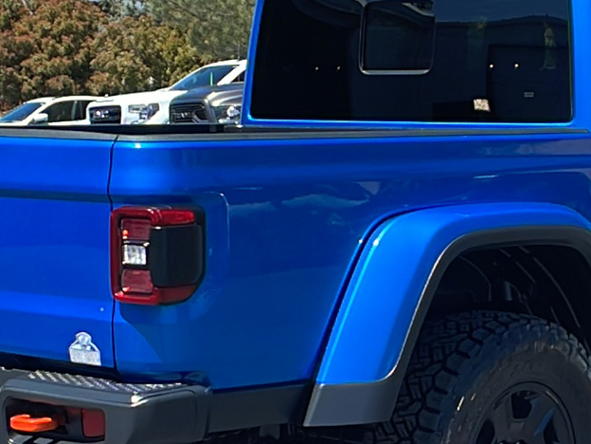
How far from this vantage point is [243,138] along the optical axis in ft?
13.3

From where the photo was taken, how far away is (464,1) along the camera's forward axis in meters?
5.60

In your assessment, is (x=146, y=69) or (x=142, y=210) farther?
(x=146, y=69)

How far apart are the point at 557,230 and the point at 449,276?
1.57ft

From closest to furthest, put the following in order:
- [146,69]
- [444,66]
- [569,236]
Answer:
1. [569,236]
2. [444,66]
3. [146,69]

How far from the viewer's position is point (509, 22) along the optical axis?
5.43 meters

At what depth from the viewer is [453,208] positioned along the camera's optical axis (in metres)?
4.41

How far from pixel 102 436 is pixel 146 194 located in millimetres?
627

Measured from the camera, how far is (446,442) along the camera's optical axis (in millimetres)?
4280

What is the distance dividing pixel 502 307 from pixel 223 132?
118 centimetres

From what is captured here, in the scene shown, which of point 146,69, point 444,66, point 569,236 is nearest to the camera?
point 569,236

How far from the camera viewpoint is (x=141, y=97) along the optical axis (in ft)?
99.5

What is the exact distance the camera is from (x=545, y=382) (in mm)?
4575

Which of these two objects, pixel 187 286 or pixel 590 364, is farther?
pixel 590 364

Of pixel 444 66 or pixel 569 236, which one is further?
pixel 444 66

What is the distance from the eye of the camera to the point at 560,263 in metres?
4.91

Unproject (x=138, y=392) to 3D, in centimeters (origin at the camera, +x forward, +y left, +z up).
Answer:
(389, 39, -43)

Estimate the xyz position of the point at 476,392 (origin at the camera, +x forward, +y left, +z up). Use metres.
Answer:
(4.35, -0.52, -0.49)

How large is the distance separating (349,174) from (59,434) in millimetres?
1040

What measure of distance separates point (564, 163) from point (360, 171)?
2.88 feet

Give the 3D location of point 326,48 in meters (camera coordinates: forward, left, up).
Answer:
(6.14, -0.12, 0.69)

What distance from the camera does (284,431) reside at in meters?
4.44

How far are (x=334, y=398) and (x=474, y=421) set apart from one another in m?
0.47
